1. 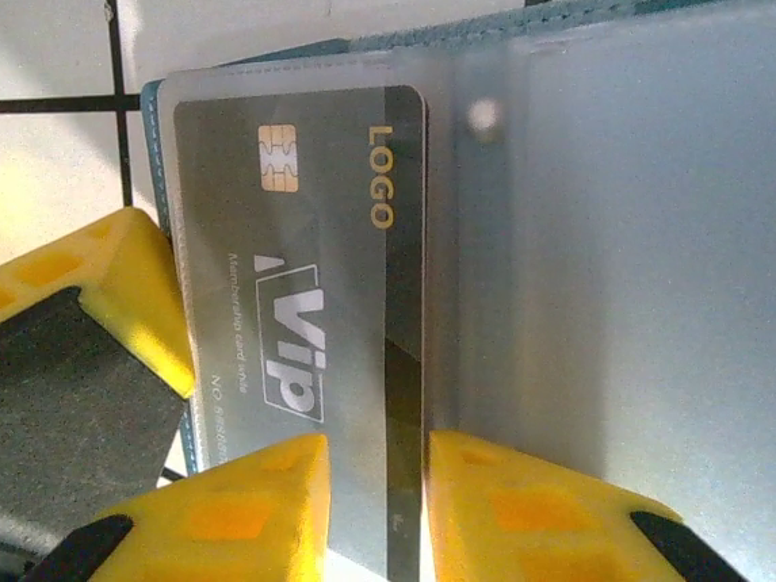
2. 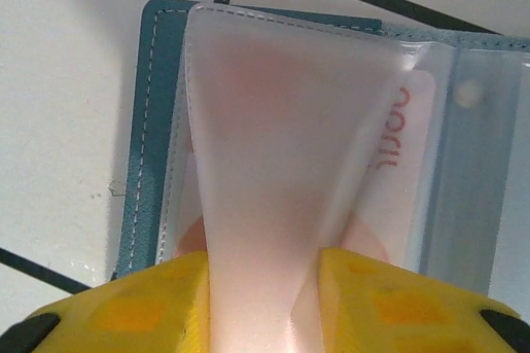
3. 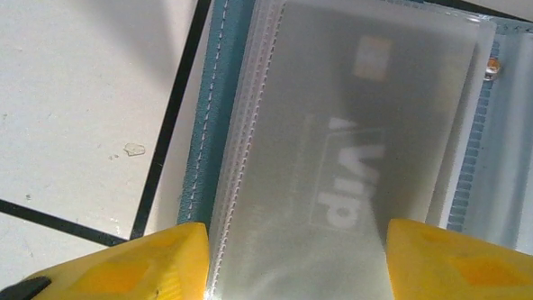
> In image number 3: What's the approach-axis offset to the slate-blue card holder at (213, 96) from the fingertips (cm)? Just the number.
2.7
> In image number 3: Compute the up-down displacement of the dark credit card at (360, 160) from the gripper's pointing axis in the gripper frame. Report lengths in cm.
up 1.6
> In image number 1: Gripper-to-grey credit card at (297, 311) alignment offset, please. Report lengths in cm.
left 1.4, then up 2.2
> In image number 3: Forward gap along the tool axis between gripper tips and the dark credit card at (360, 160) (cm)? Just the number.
1.3
